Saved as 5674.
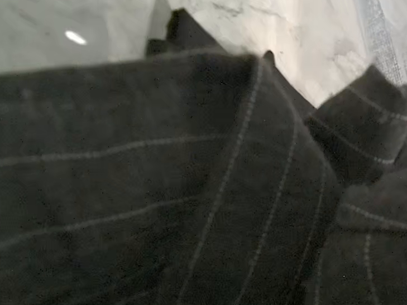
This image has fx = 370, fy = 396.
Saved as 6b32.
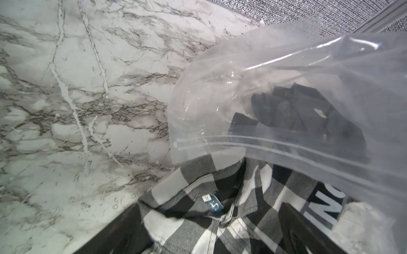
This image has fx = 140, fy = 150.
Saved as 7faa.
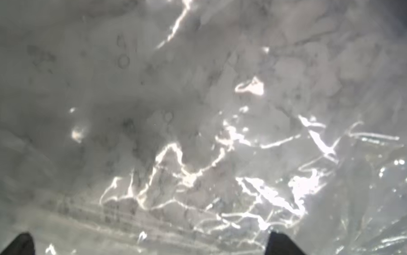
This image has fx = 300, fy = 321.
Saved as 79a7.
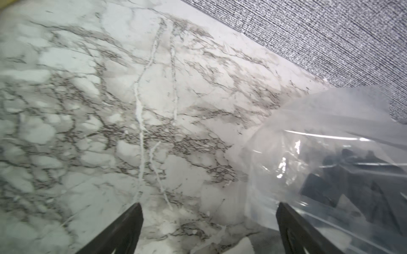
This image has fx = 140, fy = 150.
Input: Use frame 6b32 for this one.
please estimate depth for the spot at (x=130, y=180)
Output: 0.191 meters
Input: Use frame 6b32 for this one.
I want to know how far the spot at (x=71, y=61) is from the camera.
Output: 0.200 meters
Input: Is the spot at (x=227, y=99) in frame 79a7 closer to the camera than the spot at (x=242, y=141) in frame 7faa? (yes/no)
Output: No
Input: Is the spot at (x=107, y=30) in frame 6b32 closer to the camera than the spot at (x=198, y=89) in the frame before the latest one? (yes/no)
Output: No
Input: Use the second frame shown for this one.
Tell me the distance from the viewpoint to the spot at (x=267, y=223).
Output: 0.204 meters
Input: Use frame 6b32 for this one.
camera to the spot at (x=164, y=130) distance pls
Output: 0.225 meters
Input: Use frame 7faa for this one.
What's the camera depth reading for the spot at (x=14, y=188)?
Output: 0.112 meters
